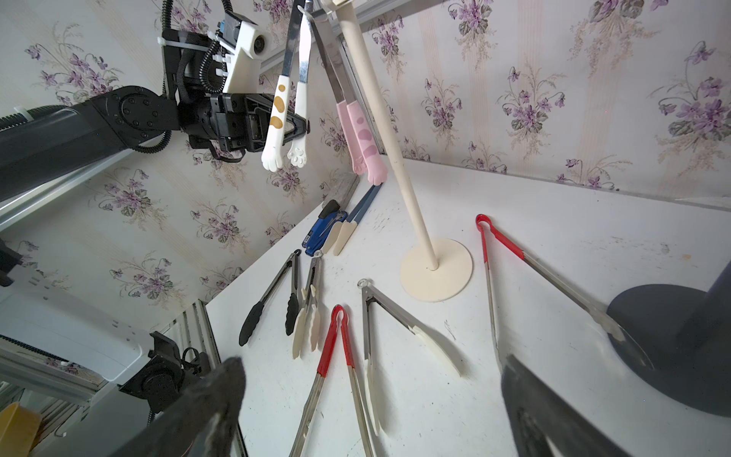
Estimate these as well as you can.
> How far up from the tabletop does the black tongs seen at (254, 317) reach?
Its top is 32 mm up.
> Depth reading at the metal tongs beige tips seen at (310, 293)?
Around 549 mm.
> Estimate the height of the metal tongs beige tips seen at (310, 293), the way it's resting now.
It's 31 mm tall.
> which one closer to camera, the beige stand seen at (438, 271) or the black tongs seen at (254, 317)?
It's the beige stand.
